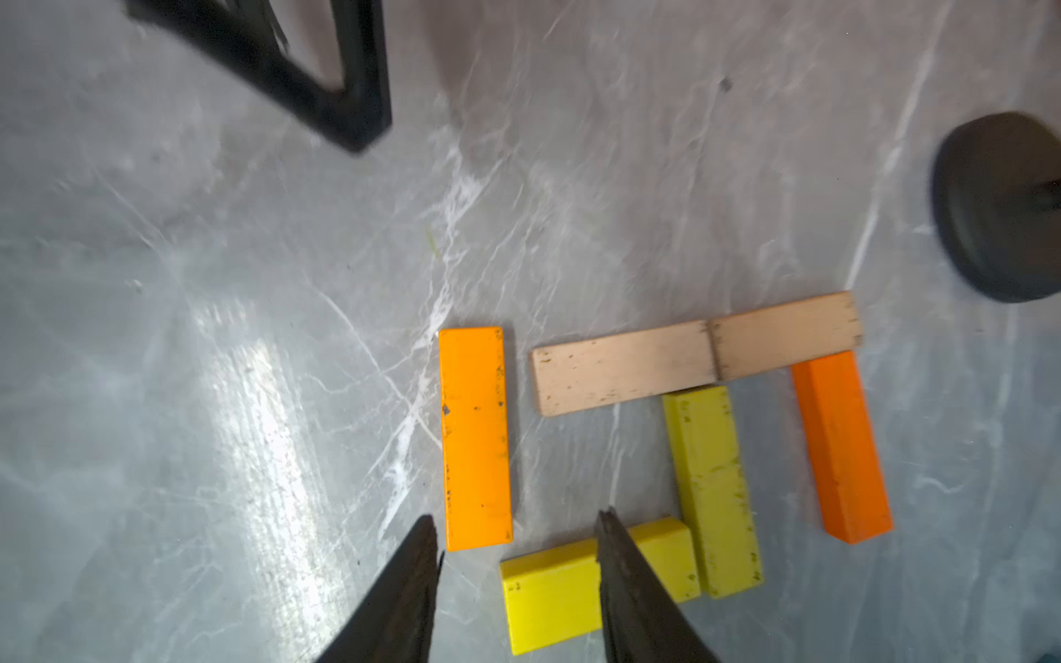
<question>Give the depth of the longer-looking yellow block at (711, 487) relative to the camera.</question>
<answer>179mm</answer>
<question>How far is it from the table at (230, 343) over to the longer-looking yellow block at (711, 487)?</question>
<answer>228mm</answer>
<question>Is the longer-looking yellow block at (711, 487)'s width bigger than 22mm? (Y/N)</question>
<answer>Y</answer>
